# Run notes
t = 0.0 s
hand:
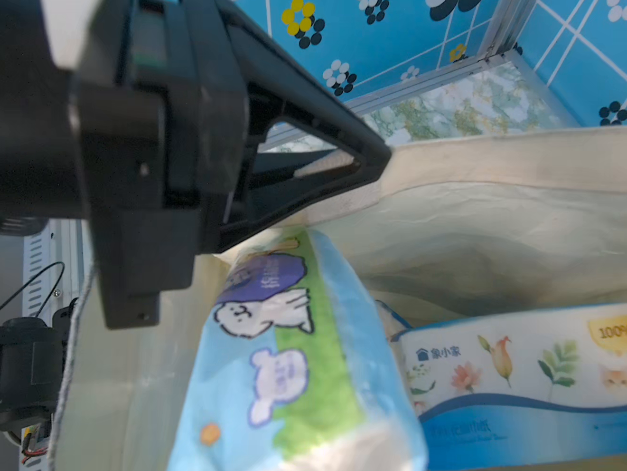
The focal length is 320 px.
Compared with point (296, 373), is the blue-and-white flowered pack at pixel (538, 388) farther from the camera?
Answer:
Yes.
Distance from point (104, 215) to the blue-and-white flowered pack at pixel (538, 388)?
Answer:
208 millimeters.
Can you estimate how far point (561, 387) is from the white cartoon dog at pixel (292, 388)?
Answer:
178 millimeters.
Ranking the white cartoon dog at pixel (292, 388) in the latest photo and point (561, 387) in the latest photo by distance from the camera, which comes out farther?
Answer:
Point (561, 387) in the latest photo.
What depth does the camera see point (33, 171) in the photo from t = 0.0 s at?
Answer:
73 millimeters.
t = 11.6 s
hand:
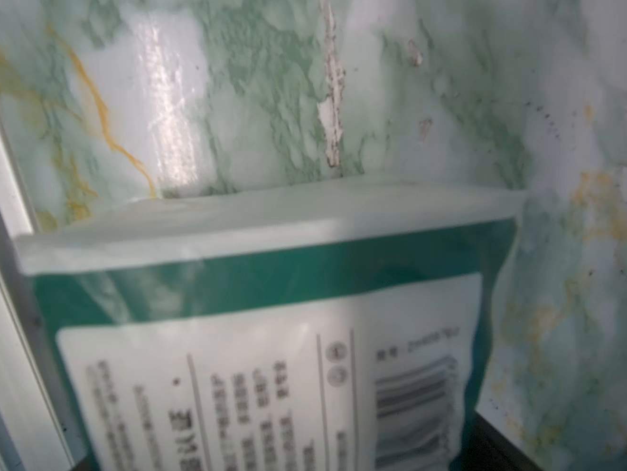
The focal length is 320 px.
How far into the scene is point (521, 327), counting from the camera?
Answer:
125 millimeters.
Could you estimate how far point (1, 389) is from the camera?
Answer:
113 millimeters.
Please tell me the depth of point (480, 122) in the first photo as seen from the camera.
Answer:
513 millimeters.
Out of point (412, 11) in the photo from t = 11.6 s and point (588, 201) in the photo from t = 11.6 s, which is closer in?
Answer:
Point (412, 11) in the photo from t = 11.6 s.
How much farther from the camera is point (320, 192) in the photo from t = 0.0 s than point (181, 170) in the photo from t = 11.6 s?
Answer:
34 millimeters.
